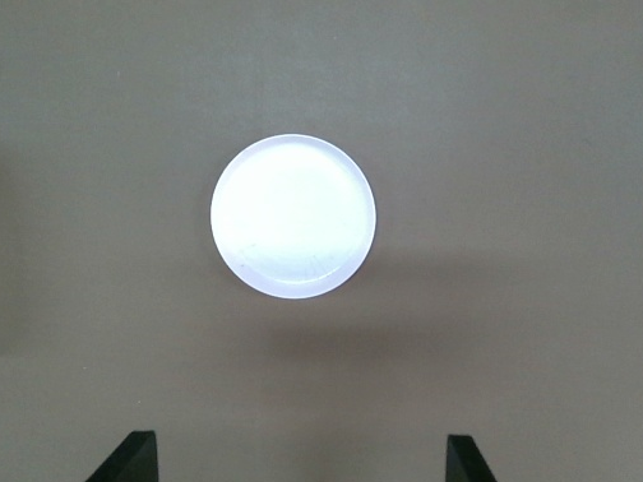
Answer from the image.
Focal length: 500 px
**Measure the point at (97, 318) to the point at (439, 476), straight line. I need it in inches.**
18.6 in

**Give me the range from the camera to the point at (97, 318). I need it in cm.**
59.7 cm

